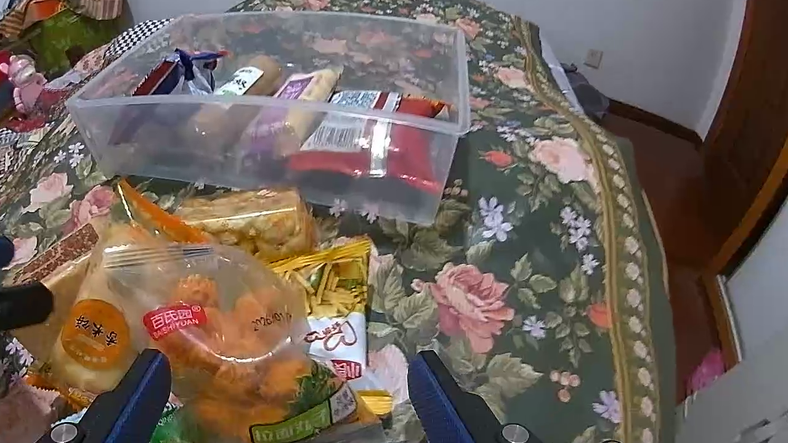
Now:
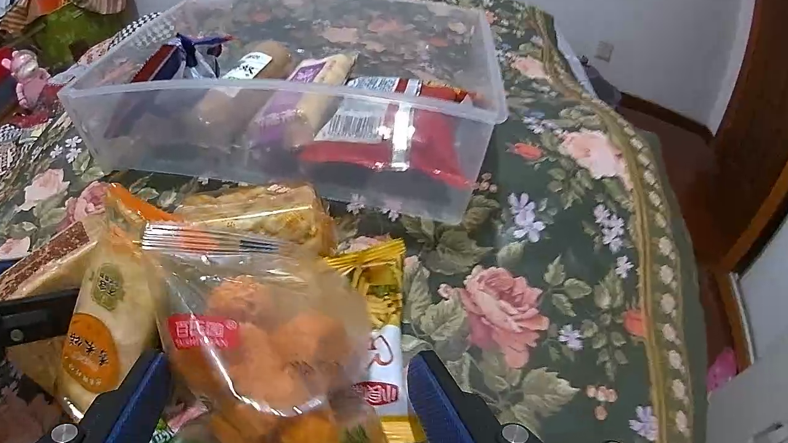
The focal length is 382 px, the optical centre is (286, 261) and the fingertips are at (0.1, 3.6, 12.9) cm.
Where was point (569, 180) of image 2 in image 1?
[537, 185]
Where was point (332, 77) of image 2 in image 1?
[318, 91]
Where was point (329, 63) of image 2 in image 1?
[316, 77]
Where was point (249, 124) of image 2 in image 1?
[242, 135]
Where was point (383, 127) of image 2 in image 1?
[362, 139]
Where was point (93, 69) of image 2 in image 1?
[97, 80]
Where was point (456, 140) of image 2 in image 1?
[432, 149]
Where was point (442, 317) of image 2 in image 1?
[413, 308]
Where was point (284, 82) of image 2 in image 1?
[273, 98]
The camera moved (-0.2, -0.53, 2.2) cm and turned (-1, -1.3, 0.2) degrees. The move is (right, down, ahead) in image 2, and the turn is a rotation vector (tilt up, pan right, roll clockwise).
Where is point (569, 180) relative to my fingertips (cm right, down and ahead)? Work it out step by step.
Same point in image 1: (537, 185)
Lens distortion: too large to triangulate
Estimated depth ≈ 18.1 cm
Right of the camera ≈ 17.2 cm
Down from the camera ≈ -4.9 cm
Offset = (right, down, depth) - fingertips = (17.2, -4.9, 18.1) - (0.1, 3.6, 12.9) = (17.1, -8.5, 5.2) cm
If I closed now, would that point be between the fingertips? no
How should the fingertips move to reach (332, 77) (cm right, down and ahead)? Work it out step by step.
Same point in image 1: (318, 91)
Lens distortion: too large to triangulate
Estimated depth ≈ 23.7 cm
Right of the camera ≈ 3.1 cm
Down from the camera ≈ -12.5 cm
Offset = (right, down, depth) - fingertips = (3.1, -12.5, 23.7) - (0.1, 3.6, 12.9) = (3.0, -16.1, 10.8) cm
If I closed now, would that point be between the fingertips? no
